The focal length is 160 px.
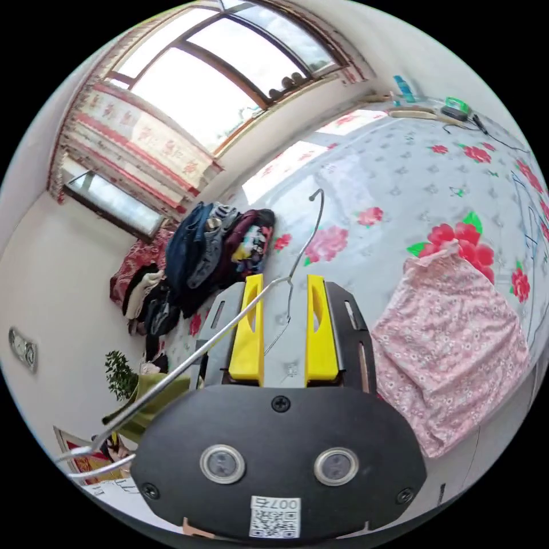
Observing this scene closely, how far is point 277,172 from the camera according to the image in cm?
107.2

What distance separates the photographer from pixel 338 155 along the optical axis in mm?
695

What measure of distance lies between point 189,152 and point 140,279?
1.38 metres

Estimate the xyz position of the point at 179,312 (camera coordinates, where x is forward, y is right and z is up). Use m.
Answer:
(1.128, -0.734, -0.250)

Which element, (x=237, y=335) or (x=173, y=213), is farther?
(x=173, y=213)

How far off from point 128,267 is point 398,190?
2274 millimetres

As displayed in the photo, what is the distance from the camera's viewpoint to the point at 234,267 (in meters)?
0.65

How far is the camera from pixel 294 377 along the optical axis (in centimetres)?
38.3

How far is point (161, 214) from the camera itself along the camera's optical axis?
5.753 ft

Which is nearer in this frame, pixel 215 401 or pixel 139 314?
pixel 215 401

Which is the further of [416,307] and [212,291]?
[212,291]

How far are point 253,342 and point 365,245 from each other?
1.521ft

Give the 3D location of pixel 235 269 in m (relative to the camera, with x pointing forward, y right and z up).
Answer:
(0.655, -0.153, 0.048)

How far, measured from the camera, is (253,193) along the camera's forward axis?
1164 millimetres

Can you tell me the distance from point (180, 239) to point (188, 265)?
0.15 m

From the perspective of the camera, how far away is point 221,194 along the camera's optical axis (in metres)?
1.71

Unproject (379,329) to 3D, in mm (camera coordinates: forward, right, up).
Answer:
(265, 207, -94)

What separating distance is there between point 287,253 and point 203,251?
0.33m

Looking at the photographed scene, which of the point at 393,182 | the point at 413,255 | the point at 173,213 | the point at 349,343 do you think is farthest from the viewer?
the point at 173,213

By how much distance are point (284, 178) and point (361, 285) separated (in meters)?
0.91

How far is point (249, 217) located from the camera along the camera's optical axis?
645mm

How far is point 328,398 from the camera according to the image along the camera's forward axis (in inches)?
1.73

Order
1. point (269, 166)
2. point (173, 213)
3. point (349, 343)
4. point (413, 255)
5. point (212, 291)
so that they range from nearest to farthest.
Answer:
1. point (349, 343)
2. point (413, 255)
3. point (212, 291)
4. point (269, 166)
5. point (173, 213)
